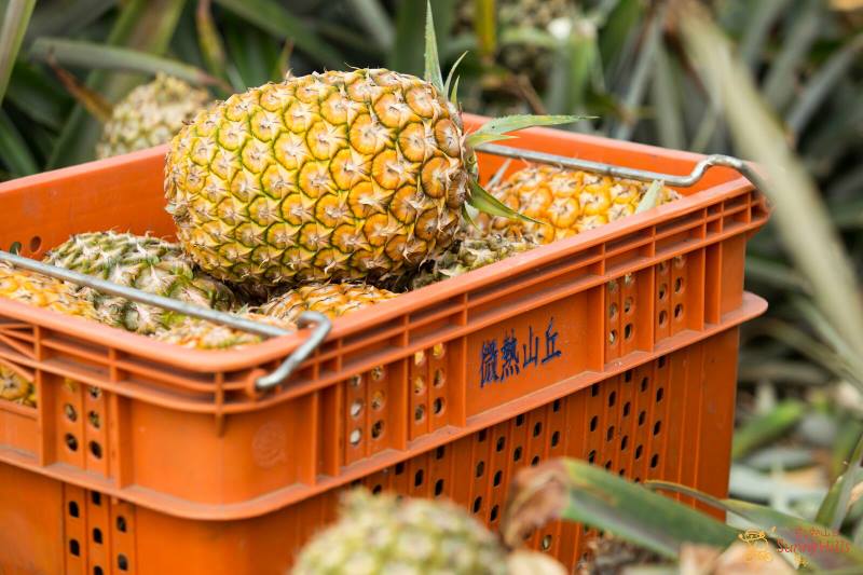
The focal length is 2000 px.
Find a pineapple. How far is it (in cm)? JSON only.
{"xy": [327, 176], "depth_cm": 105.6}
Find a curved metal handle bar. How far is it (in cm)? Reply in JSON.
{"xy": [628, 172], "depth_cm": 118.0}
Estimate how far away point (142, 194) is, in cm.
121.9
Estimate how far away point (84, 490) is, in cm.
96.1
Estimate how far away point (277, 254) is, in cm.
107.4
